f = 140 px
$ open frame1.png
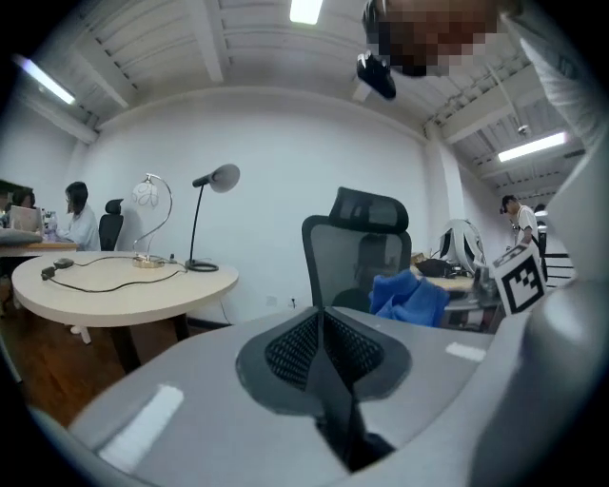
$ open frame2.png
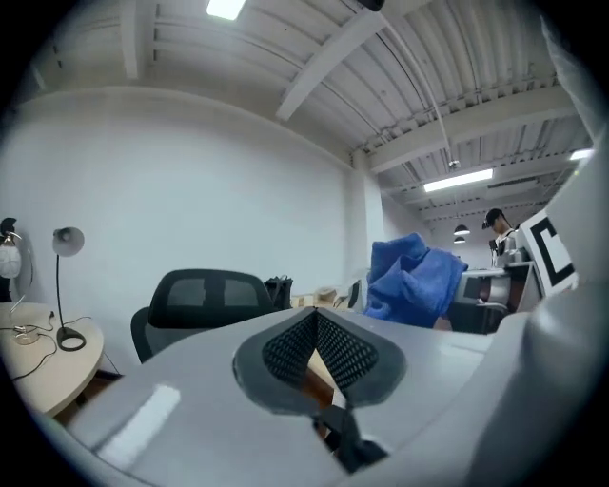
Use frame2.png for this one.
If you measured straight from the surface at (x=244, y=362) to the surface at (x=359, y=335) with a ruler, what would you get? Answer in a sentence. The 3D distance between the surface at (x=244, y=362) and the surface at (x=359, y=335) comes to 5.8 centimetres.
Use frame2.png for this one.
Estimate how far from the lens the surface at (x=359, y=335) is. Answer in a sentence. The surface at (x=359, y=335) sits 6.7 centimetres from the camera.
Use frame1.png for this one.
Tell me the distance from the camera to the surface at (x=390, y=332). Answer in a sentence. The depth at the surface at (x=390, y=332) is 6.4 centimetres.
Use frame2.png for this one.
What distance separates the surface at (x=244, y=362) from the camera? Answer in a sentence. Measured from the camera, the surface at (x=244, y=362) is 4.7 centimetres away.
